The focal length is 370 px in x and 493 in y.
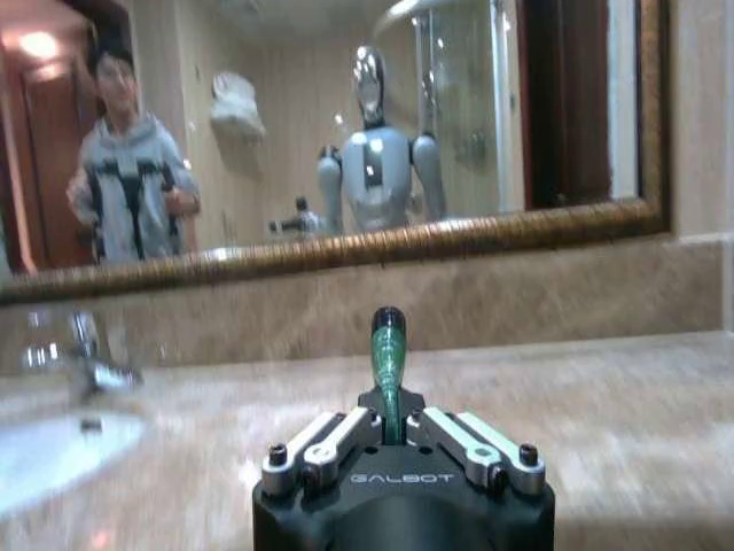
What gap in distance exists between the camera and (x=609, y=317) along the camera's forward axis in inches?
25.66

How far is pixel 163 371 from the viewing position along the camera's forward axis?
0.776m

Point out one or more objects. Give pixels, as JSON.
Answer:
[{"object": "green tube", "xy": [387, 361]}]

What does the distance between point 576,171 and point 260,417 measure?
137.0 centimetres

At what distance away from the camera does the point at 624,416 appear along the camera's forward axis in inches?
16.33

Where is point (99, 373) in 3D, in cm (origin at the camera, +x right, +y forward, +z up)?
(-50.8, 69.2, -12.6)

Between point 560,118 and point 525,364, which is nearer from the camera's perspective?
point 525,364

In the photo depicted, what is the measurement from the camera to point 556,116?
1.588m

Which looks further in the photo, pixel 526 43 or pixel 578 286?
pixel 526 43

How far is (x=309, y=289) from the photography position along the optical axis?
727 mm

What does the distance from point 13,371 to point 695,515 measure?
1.175 metres

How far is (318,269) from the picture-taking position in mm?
722

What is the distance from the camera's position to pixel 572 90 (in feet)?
4.584

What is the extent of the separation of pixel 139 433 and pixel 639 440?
23.83 inches

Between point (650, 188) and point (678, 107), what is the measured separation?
0.380ft

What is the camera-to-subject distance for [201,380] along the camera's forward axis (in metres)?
0.687

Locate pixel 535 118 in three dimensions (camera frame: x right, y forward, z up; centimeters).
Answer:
(74.1, 167.7, 55.6)

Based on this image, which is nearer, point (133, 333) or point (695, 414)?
point (695, 414)
